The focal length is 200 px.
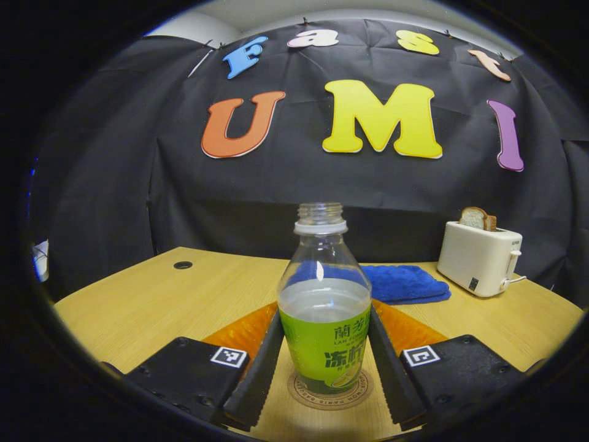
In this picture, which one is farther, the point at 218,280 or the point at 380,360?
the point at 218,280

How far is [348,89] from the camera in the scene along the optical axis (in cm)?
44.0

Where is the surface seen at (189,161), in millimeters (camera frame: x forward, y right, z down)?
(586, -371, -232)

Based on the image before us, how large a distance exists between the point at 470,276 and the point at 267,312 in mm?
410

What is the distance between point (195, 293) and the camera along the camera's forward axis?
12.28 inches

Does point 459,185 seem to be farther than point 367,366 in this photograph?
Yes

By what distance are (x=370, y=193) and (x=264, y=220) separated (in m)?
0.28

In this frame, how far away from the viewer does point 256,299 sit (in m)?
0.31

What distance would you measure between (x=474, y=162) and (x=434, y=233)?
0.932 feet

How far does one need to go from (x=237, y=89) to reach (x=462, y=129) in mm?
794

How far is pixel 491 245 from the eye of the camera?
0.727ft

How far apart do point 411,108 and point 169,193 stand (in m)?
0.86

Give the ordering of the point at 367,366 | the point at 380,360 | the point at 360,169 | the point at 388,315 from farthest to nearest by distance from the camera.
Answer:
the point at 360,169 > the point at 367,366 > the point at 388,315 > the point at 380,360

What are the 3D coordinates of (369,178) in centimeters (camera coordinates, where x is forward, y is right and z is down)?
(44.1, 18.0, -11.9)

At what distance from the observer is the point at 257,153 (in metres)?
0.52

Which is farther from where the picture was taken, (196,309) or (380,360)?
(196,309)

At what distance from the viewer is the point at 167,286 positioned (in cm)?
32.1

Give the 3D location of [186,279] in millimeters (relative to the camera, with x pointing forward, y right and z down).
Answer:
(368, -241, 140)

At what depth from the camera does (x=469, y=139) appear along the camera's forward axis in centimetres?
35.7

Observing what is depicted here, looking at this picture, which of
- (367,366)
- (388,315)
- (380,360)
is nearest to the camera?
(380,360)

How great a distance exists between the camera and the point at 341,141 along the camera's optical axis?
45.4cm

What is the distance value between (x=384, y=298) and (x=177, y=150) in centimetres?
80.5

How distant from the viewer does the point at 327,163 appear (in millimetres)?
469
